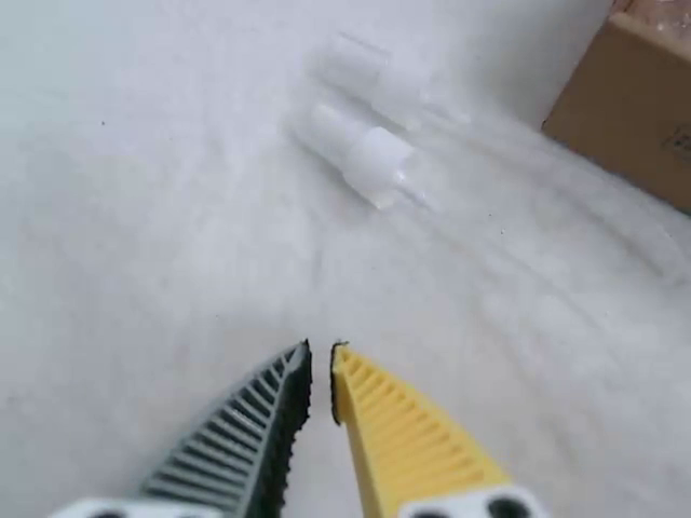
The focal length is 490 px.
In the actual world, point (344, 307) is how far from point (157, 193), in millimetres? approximately 90 millimetres
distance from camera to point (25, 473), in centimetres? approximately 17.5 centimetres
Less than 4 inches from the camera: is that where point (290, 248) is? no
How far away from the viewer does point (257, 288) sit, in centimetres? approximately 19.1 centimetres
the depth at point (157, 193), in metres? approximately 0.201 metres
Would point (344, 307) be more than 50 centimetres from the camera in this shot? no
